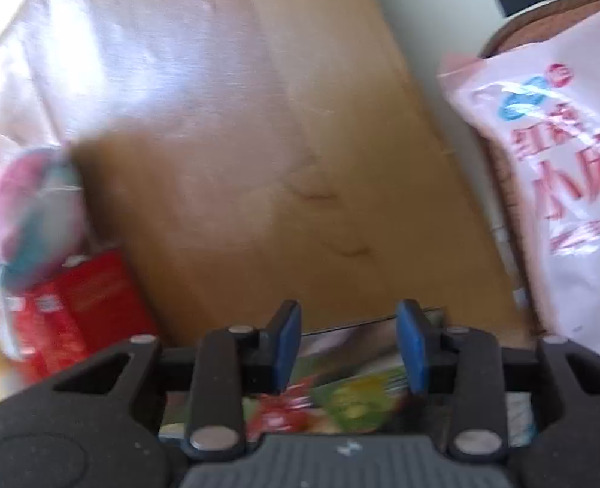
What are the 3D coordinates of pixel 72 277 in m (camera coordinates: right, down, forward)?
(-0.224, 0.037, 0.400)

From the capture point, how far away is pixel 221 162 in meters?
0.361

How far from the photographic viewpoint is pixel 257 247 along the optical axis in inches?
14.93

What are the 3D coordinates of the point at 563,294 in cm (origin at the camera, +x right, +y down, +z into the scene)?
(13.2, 2.8, 19.8)

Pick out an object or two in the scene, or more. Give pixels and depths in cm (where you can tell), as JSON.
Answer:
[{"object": "red box", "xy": [82, 306], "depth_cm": 40.1}, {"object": "cardboard sheet", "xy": [238, 108], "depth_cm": 33.4}, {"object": "colourful flat pack", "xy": [351, 398]}]

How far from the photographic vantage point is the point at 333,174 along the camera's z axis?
1.048 ft

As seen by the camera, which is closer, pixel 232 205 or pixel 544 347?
pixel 544 347

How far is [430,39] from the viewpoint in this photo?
27.2 cm

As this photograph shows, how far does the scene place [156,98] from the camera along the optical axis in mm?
373

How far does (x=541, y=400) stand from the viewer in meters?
0.075

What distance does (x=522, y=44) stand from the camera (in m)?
0.229

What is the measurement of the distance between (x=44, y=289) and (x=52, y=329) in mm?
48

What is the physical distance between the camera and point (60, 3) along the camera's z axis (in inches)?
15.97

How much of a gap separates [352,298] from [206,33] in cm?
24.7

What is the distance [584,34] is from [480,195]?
0.136 metres

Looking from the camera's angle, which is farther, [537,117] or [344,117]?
[344,117]

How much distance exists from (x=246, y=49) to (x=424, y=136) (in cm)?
15.0

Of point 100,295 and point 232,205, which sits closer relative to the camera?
point 232,205
